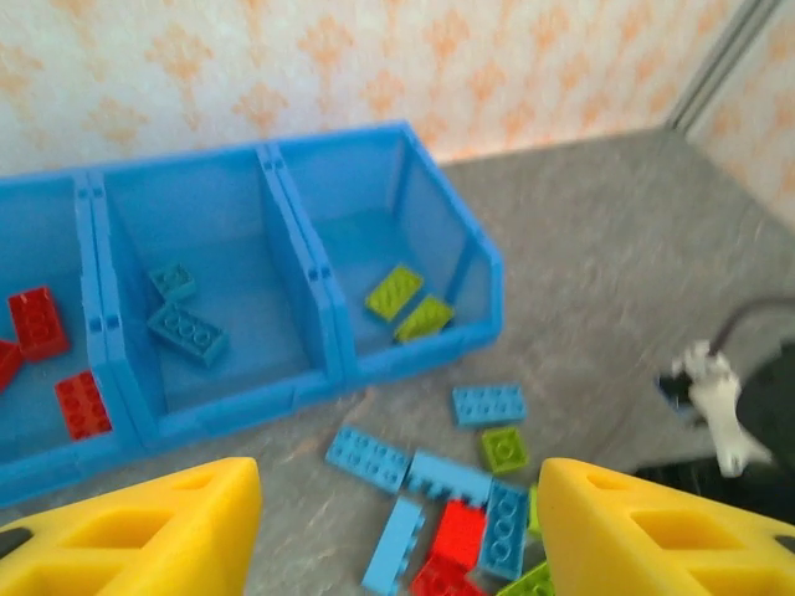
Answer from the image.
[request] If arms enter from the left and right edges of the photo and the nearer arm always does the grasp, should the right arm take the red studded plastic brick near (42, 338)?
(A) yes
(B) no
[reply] (B)
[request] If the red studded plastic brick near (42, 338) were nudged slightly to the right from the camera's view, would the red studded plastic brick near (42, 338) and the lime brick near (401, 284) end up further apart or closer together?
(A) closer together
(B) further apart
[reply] (A)
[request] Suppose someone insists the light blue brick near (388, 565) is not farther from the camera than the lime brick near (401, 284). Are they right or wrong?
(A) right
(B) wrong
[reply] (A)
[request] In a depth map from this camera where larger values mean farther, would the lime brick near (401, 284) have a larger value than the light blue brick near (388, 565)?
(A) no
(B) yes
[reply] (B)
